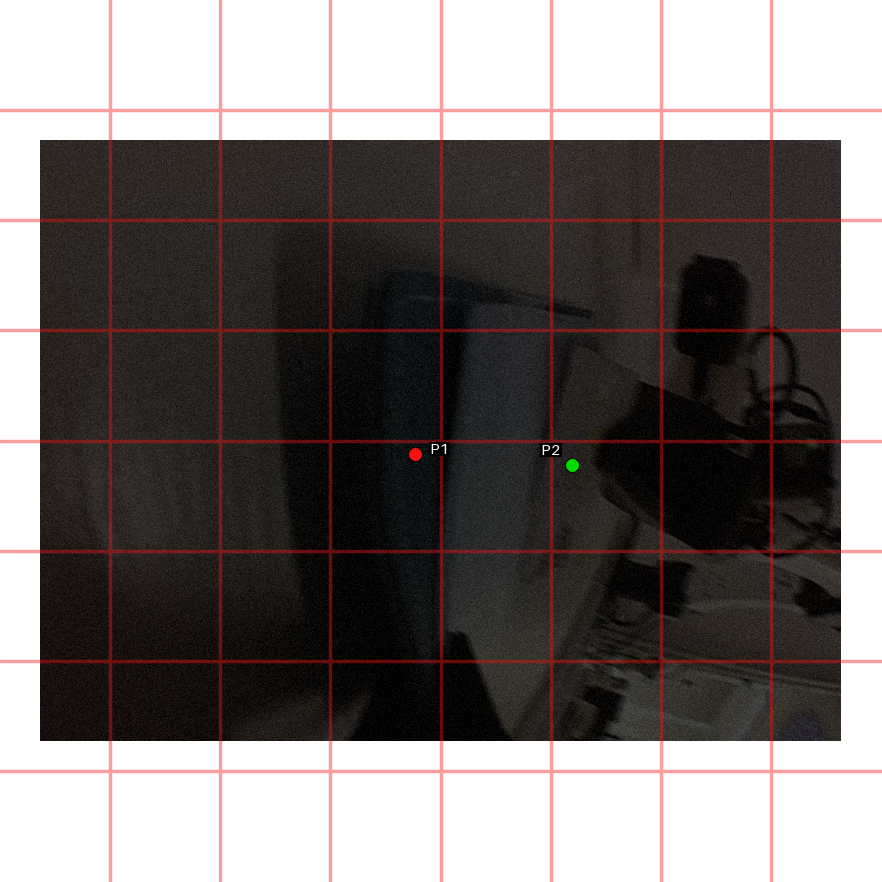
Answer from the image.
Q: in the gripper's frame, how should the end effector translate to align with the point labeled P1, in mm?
left: 2 millimetres, then up: 58 millimetres
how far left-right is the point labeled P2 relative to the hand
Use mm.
right: 51 millimetres
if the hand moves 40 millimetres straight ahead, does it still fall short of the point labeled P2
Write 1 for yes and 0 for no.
1
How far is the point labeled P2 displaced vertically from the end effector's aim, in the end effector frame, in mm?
up: 15 millimetres
